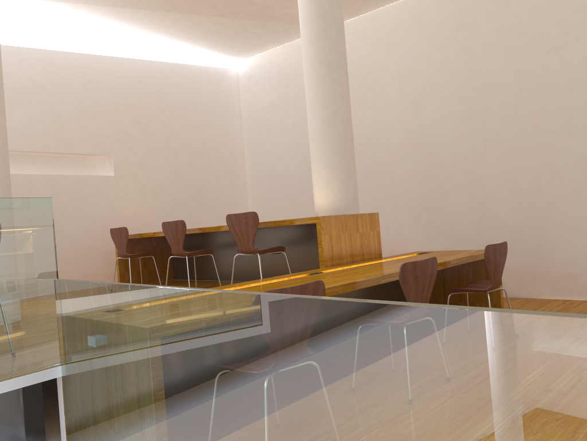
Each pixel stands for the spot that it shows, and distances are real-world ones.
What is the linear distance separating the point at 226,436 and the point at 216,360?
20cm

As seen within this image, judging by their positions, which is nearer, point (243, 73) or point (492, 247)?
point (492, 247)

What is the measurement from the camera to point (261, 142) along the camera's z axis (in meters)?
7.83

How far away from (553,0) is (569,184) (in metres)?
1.78

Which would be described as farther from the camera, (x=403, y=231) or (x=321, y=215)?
(x=403, y=231)

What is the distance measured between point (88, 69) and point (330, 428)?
6351mm

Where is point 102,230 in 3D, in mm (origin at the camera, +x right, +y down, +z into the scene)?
(-2383, 125, 6336)

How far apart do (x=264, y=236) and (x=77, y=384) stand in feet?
10.4

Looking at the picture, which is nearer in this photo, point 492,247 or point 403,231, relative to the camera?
point 492,247

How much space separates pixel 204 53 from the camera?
762 cm

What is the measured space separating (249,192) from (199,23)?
2669 mm

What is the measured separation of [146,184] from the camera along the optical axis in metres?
6.82

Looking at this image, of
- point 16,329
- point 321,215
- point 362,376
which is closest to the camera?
point 362,376

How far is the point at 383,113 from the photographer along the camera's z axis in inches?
248

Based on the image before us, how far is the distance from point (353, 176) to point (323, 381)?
152 inches

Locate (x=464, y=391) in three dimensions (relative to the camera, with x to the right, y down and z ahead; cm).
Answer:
(27, 27, 81)

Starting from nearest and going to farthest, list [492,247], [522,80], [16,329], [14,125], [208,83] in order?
[16,329] < [492,247] < [522,80] < [14,125] < [208,83]

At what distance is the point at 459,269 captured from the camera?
4338 millimetres

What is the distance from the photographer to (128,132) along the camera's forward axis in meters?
6.68

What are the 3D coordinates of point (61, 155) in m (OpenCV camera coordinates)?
(-2.83, -0.79, 6.20)

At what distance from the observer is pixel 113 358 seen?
6.13ft

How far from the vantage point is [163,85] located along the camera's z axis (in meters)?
7.11

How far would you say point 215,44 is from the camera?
724 centimetres
